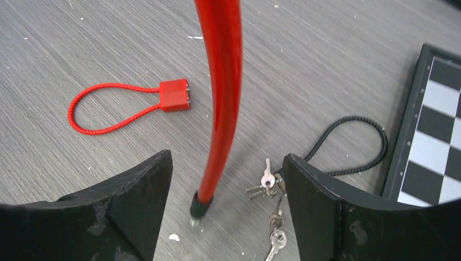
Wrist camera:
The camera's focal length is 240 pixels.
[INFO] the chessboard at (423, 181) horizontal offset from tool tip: Right: 8 in
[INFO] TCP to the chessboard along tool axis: 1 in
